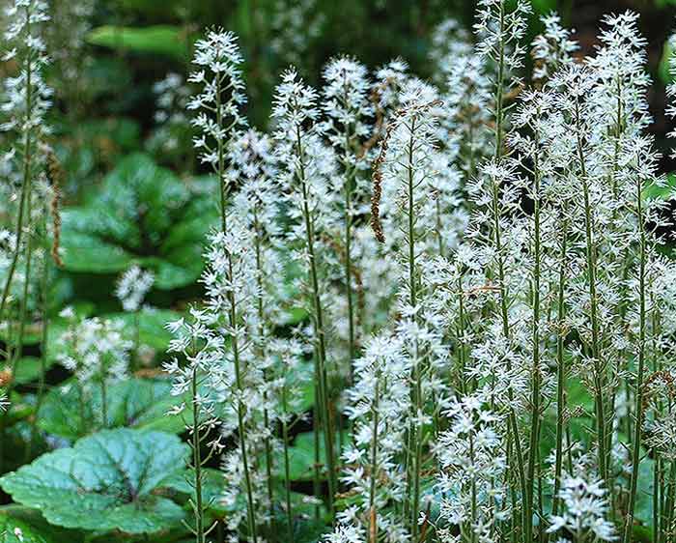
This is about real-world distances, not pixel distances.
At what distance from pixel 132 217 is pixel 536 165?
3.75 meters

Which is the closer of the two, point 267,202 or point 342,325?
point 267,202

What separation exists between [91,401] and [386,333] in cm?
163

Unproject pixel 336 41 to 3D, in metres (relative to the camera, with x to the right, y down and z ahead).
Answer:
(-0.01, -1.55, 6.62)

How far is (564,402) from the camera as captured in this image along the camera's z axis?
198 cm

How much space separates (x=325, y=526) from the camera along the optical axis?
266cm

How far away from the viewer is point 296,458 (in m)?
3.09

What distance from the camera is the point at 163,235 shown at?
531 cm

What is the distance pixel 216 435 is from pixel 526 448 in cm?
149

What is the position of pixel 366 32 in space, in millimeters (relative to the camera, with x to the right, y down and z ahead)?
(192, -1610, 6637)

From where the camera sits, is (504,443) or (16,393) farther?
(16,393)

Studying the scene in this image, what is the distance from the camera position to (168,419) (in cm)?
325

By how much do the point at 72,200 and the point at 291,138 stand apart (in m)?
4.10

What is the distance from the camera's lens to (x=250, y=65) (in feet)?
21.8

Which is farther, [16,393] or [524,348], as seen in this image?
[16,393]

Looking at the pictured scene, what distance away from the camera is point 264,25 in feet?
22.5

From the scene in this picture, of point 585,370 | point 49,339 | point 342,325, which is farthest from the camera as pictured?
point 49,339

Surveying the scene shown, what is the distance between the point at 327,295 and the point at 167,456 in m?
0.72

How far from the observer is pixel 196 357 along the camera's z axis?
1.96 meters

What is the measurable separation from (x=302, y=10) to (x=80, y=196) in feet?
6.09

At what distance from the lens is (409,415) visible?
1690 mm

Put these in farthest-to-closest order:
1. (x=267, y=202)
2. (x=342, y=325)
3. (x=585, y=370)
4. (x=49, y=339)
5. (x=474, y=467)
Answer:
(x=49, y=339) > (x=342, y=325) > (x=267, y=202) > (x=585, y=370) > (x=474, y=467)

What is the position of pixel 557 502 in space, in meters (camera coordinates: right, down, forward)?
(0.49, 0.51, 2.18)
